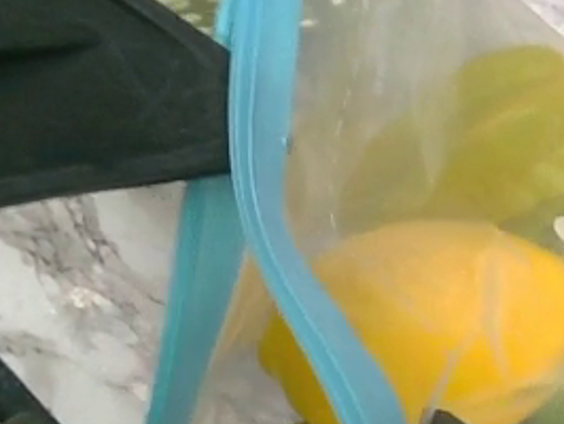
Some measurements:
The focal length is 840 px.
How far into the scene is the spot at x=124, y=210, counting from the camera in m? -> 0.399 m
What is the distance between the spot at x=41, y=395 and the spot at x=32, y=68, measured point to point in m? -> 0.291 m
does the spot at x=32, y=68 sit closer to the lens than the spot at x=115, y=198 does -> Yes
